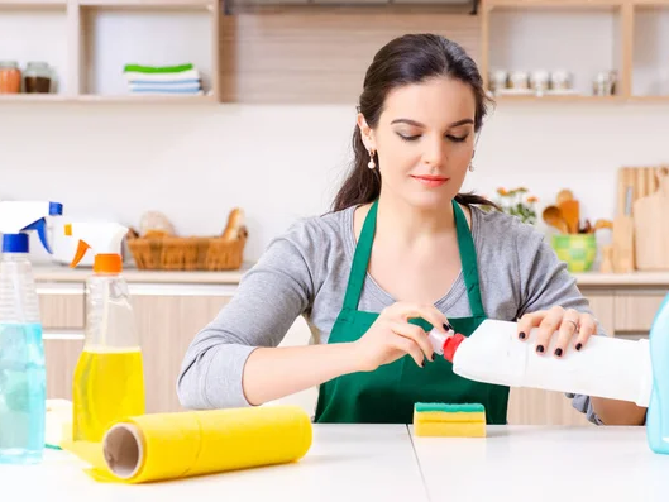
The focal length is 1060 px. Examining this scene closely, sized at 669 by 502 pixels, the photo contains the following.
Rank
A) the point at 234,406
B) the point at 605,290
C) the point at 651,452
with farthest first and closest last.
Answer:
the point at 605,290, the point at 234,406, the point at 651,452

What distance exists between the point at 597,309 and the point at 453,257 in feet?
6.16

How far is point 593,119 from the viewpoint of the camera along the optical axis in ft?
14.2

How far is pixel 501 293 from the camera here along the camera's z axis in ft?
6.50

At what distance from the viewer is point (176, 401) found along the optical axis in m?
3.78

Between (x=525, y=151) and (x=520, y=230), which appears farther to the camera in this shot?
(x=525, y=151)

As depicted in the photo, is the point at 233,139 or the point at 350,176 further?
the point at 233,139

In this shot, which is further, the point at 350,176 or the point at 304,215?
the point at 304,215

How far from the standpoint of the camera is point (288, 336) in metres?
1.99

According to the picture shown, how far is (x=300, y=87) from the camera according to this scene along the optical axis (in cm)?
429

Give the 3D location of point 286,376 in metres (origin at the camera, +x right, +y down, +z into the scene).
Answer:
(-0.07, 0.19, 1.62)

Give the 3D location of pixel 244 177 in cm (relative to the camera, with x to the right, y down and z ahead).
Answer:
(-37, -30, 433)

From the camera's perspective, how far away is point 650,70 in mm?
4301

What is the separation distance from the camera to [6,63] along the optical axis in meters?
4.11

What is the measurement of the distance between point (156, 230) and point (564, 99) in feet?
5.40

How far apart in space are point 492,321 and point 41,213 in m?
0.58

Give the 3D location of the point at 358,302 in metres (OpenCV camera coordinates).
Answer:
(0.04, 0.10, 1.97)

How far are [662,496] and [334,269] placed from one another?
942 mm

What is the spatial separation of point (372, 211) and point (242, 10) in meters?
2.39

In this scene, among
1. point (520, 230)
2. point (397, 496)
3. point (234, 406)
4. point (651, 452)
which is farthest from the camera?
point (520, 230)

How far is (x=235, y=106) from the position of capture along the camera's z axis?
4309 millimetres

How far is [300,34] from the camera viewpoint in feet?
14.0

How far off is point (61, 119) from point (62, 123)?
0.02m
